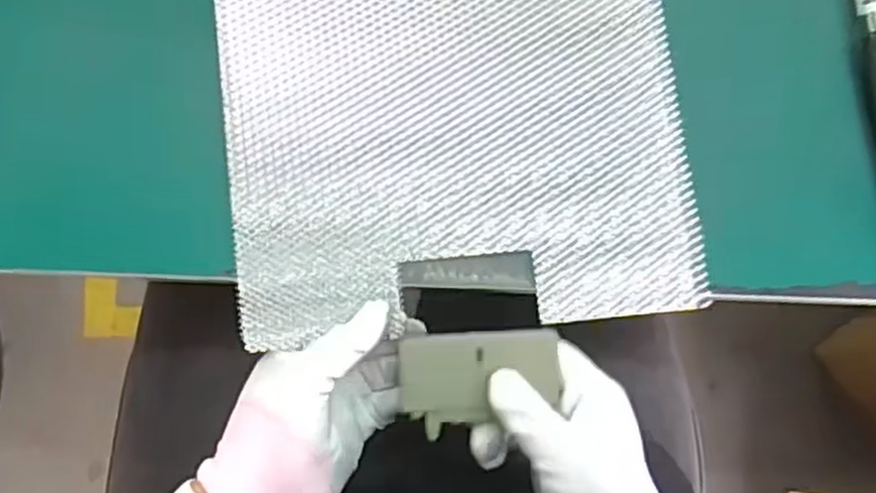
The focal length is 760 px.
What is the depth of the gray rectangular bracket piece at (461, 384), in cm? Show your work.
Edge pixels: (398, 389), (562, 380)
Real size ≈ 9.0 cm
Apparent size = √((562 - 398)² + (389 - 380)²) = 164 px
Depth = focal length × real size / apparent size = 760 × 9.0 / 164 = 41.7 cm
